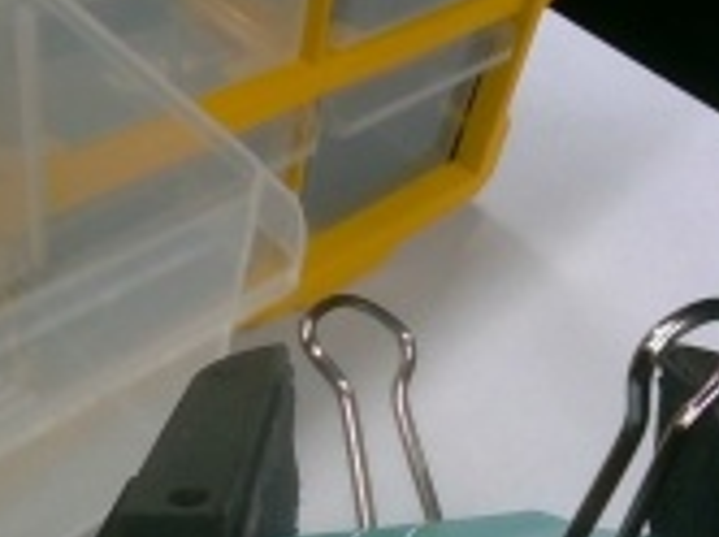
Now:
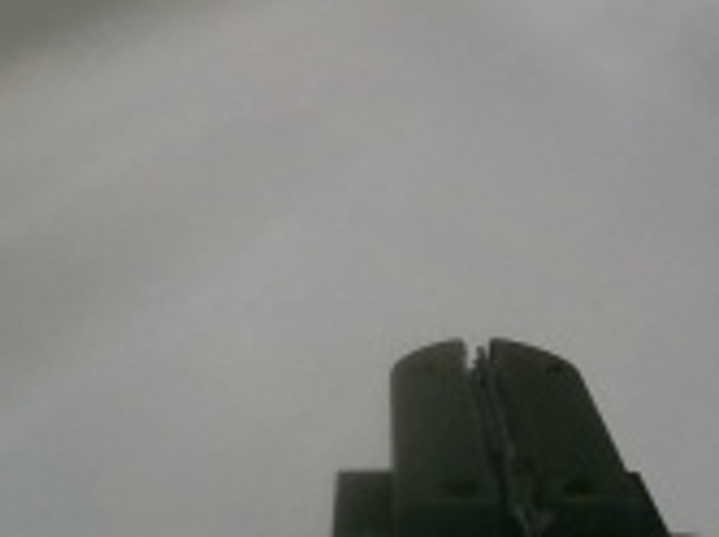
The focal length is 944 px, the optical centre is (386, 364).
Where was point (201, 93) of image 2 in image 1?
[404, 476]
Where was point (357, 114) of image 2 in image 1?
[522, 486]
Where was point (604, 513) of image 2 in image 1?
on the gripper
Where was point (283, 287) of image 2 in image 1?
out of view
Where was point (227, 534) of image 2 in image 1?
out of view
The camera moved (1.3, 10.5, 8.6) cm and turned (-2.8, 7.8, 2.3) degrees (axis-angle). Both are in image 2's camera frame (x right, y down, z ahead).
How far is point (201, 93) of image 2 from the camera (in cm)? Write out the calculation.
In image 1: (404, 476)
Lens distortion: small
Corrected for the turn = (404, 476) rotated by (2.8, -7.8, -2.3) degrees = (279, 432)
Parallax in y = 432 - 93 = 339 px
Pixels from centre = 432 - 364 = 68 px
Depth = (focal length * move down - pixels from centre * move ahead) / parallax = (944 * 10.5 - 68 * 8.6) / 339 = (9912 - 584.8) / 339 = 9327.2 / 339 = 27.5 cm
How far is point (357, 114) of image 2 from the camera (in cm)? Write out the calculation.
In image 1: (522, 486)
Lens distortion: small
Corrected for the turn = (522, 486) rotated by (2.8, -7.8, -2.3) degrees = (396, 435)
Parallax in y = 435 - 114 = 321 px
Pixels from centre = 435 - 364 = 71 px
Depth = (focal length * move down - pixels from centre * move ahead) / parallax = (944 * 10.5 - 71 * 8.6) / 321 = (9912 - 610.6) / 321 = 9301.4 / 321 = 29.0 cm
